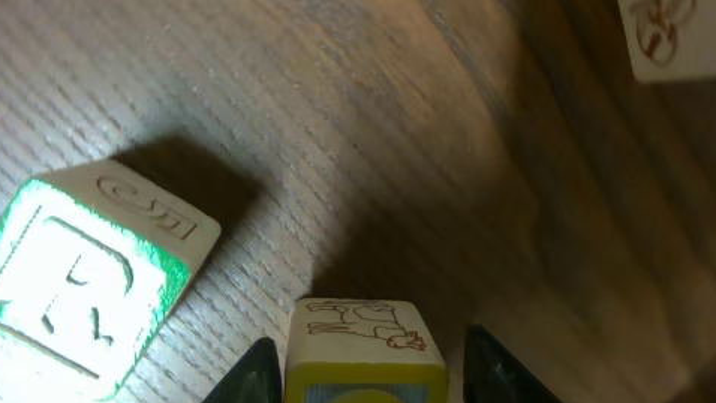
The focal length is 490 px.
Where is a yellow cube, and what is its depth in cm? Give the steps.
Position in the image: (367, 378)
Edges: (287, 382), (447, 387)
Size in pixels = sqrt((447 - 287)^2 + (387 - 382)^2) = 160 px
Real size ≈ 2.7 cm
Distance from the camera = focal length * real size / size in pixels = 490 * 2.7 / 160 = 8.3 cm
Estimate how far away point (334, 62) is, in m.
0.11
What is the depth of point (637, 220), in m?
0.12
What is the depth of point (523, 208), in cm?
11.6
